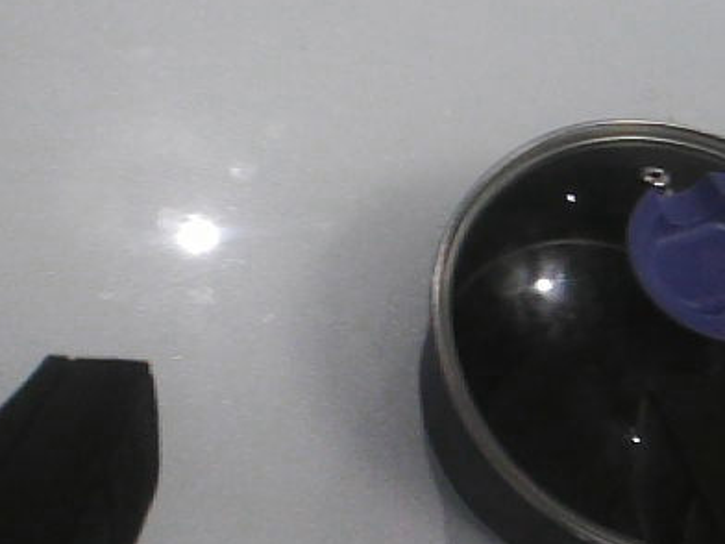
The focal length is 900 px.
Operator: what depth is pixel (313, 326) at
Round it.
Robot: about 41 centimetres
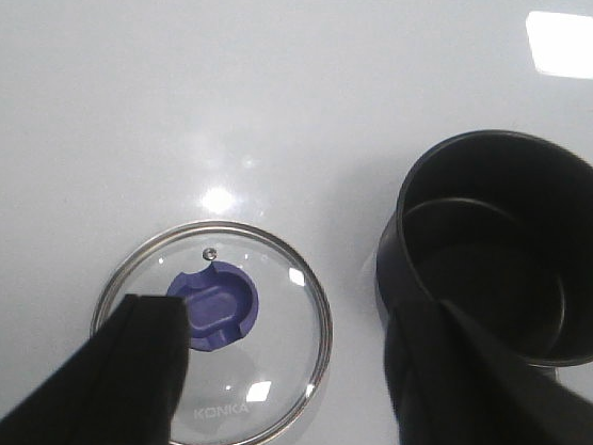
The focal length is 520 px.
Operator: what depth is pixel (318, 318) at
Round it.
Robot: about 40 centimetres
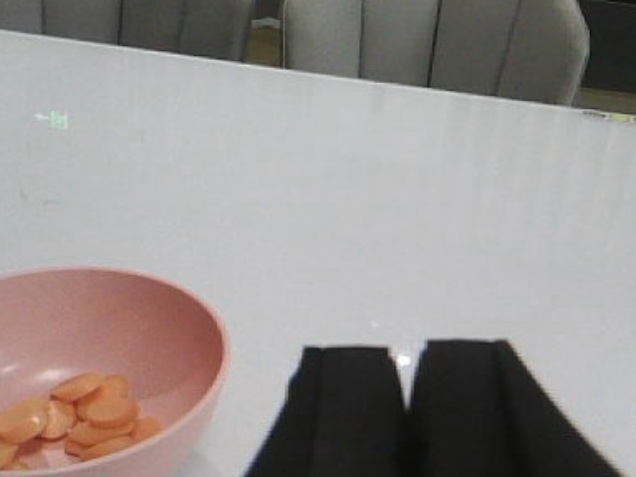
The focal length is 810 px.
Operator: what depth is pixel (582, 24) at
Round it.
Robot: about 117 centimetres
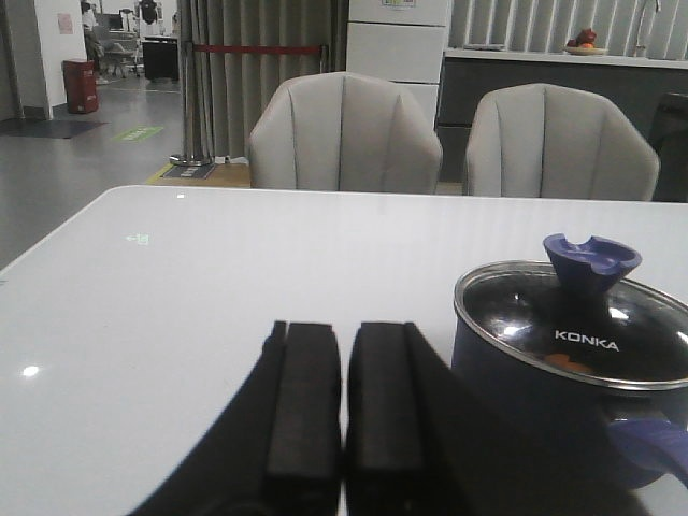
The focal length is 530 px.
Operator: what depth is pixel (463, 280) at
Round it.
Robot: about 41 centimetres
